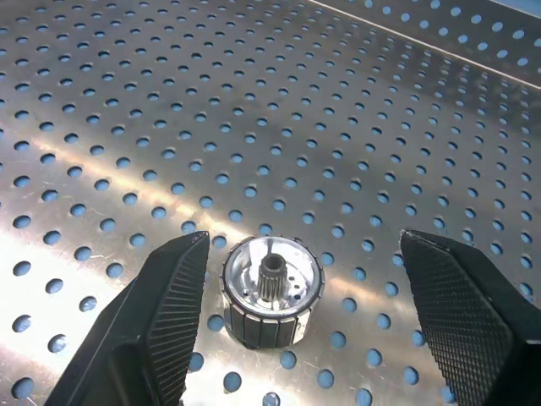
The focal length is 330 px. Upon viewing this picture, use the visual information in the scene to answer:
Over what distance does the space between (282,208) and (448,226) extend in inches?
3.56

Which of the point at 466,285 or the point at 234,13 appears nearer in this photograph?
the point at 466,285

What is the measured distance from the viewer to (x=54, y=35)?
0.210 metres

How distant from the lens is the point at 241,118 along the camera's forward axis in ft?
0.641

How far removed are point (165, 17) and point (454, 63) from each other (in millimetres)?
224

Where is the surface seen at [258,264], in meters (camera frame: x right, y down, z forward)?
(-0.003, 0.022, 0.121)

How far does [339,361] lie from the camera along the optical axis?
5.21 inches

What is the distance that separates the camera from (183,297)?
0.259 ft

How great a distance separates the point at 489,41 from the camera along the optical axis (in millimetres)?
255

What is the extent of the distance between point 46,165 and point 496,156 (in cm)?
26.0

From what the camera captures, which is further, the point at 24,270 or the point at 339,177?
the point at 339,177

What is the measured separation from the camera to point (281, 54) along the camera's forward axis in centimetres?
23.5

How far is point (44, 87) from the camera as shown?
18.5cm

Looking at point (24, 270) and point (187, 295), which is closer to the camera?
point (187, 295)

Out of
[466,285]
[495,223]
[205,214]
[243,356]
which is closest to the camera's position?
[466,285]

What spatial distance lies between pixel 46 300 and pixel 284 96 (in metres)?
0.166

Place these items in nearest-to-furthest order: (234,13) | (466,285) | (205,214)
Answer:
(466,285) → (205,214) → (234,13)

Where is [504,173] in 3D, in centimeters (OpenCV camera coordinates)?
(14.8, -1.8, 20.6)

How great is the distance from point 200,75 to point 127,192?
0.312ft

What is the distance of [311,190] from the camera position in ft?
0.576

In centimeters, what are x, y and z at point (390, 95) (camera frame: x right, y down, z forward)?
(8.6, -7.4, 23.0)

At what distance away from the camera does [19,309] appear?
0.408ft

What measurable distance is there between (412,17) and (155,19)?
19.7 cm
